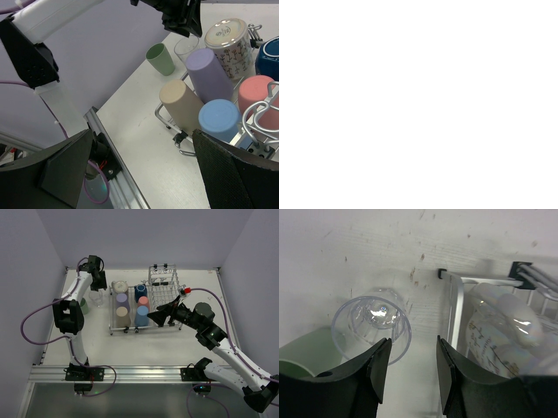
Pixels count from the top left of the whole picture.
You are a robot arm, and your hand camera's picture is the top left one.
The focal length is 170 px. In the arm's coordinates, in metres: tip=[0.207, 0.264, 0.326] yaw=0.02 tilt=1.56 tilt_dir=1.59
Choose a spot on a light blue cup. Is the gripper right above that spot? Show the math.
Light blue cup: at (219, 118)
Going straight down, the gripper lands at: (226, 195)
Gap right in the picture ≈ 0.050 m (measured parallel to the ground, though from here the point appears left of the landing spot)
Gap up in the picture ≈ 0.071 m
Picture right, in the arm's axes = (cos(yaw), sin(yaw)) = (cos(0.02), sin(0.02)) = (1.000, 0.020)
Picture up, in the arm's axes = (-sin(yaw), cos(yaw)) = (-0.020, 1.000)
Move = gap right · picture right + gap up · picture up = 0.050 · (1.000, 0.020) + 0.071 · (-0.020, 1.000) = (0.049, 0.072) m
Goal = tip + move = (0.207, 0.264) + (0.049, 0.072) = (0.256, 0.336) m
Distance to move = √(0.049² + 0.072²) = 0.087 m
Lined up (within 0.02 m)? 0.087 ≥ 0.02, so no
